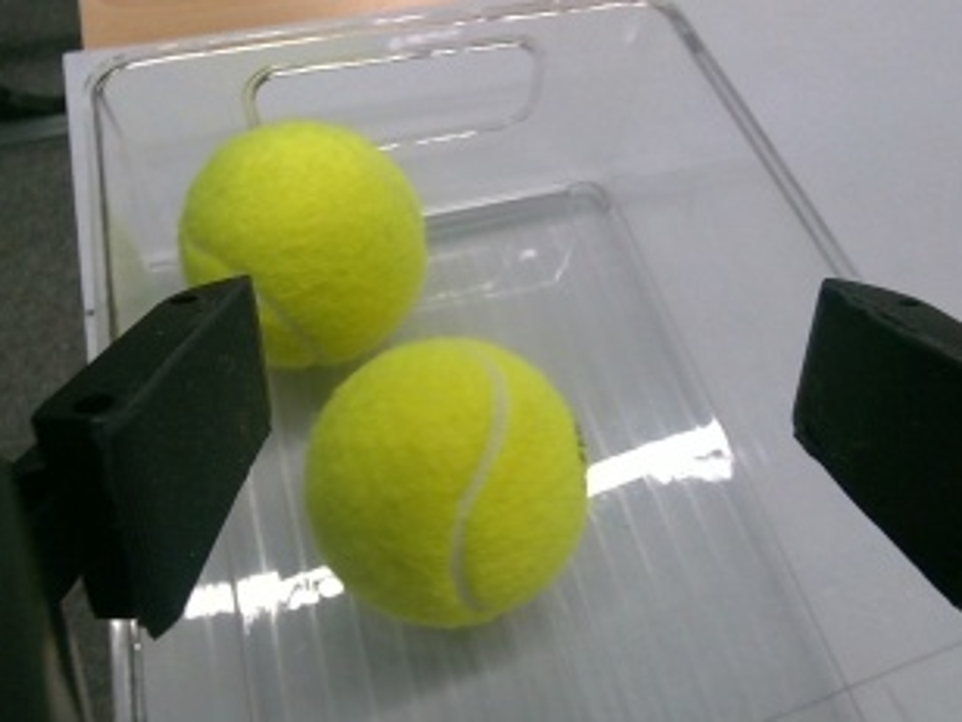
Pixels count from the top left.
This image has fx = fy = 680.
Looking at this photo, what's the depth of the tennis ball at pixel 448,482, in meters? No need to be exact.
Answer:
The depth is 0.13 m.
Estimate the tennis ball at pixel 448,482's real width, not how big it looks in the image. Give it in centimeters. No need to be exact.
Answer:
I'd put it at 6 cm.
